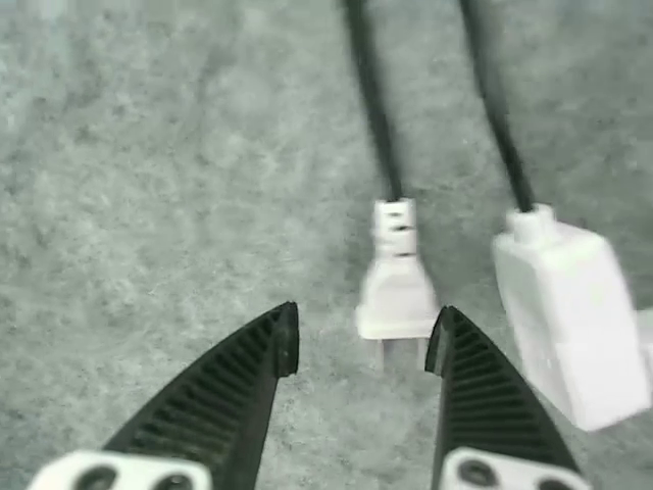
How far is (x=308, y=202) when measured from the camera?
0.131 m

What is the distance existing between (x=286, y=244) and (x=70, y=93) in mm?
70

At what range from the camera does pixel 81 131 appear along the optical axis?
0.413ft

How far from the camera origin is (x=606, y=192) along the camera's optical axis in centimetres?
13.0

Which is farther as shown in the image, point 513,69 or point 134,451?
point 513,69

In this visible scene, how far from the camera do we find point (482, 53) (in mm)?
120

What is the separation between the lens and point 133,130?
12.6 cm

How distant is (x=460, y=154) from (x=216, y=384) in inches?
3.38

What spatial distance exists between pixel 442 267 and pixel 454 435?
6.1 cm

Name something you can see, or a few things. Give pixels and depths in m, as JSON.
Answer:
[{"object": "plug", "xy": [397, 296], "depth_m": 0.134}, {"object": "socket block", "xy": [571, 327], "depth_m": 0.110}]

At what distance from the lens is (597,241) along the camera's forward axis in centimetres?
10.9

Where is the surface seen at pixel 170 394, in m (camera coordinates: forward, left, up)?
(0.094, 0.034, -0.030)

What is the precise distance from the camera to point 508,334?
14.2cm

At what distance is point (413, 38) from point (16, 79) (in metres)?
0.106

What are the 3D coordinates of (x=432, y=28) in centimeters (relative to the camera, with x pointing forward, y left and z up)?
(11.8, -2.4, 5.6)

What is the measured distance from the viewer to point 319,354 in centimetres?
14.5

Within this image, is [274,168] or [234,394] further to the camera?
[274,168]
